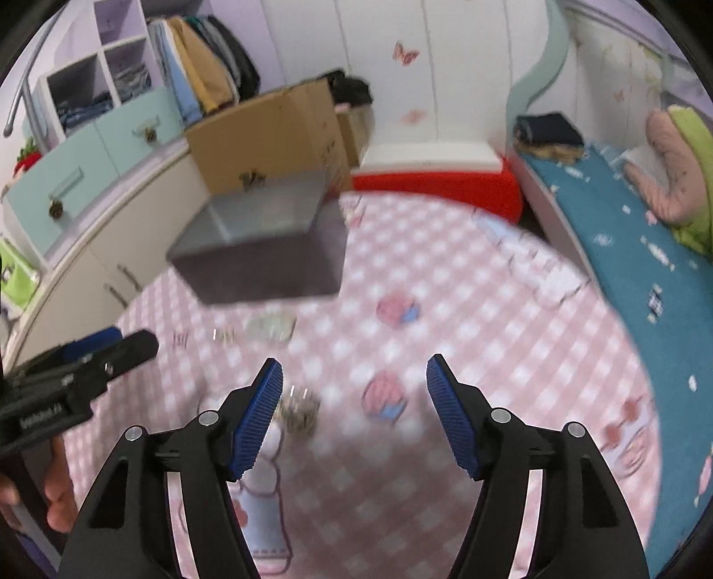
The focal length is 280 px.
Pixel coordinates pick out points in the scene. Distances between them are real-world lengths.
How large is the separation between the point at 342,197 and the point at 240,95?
3.832ft

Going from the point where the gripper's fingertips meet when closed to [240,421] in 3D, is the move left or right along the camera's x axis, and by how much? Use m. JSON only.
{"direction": "left", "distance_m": 0.035}

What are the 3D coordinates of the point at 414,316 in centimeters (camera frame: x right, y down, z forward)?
(4.4, 1.4, 19.1)

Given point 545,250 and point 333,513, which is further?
point 545,250

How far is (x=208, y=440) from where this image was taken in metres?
0.063

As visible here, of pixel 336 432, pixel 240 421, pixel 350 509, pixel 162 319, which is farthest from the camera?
pixel 162 319

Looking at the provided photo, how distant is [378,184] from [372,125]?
0.422 metres

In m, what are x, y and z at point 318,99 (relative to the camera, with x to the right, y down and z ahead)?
(-0.108, -0.648, 0.734)

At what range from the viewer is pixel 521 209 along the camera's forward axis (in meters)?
1.065

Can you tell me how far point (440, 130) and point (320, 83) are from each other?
74.0cm

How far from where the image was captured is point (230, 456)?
0.201ft

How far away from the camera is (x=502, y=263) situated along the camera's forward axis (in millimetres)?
204

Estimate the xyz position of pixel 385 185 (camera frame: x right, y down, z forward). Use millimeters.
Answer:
(147, -487, 1135)

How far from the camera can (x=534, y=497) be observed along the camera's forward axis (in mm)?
93

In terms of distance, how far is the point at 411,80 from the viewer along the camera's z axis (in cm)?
101.2

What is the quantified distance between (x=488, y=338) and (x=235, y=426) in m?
0.158

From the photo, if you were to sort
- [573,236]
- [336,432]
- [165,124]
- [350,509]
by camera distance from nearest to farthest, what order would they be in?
[350,509] → [336,432] → [573,236] → [165,124]

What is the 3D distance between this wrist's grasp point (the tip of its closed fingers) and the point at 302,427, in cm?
5.9

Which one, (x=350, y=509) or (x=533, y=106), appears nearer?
(x=350, y=509)

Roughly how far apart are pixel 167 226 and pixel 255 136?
40.3 centimetres

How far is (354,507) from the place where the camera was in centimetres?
11.6

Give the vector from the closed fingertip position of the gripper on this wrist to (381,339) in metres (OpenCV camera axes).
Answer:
(0.019, -0.008, 0.056)

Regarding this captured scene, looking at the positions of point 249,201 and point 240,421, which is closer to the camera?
point 240,421

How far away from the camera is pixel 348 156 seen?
3.635ft

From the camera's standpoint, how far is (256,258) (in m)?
0.190

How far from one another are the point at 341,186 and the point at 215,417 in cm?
101.1

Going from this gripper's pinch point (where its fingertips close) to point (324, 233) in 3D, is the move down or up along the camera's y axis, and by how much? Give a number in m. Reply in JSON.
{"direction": "up", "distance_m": 0.081}
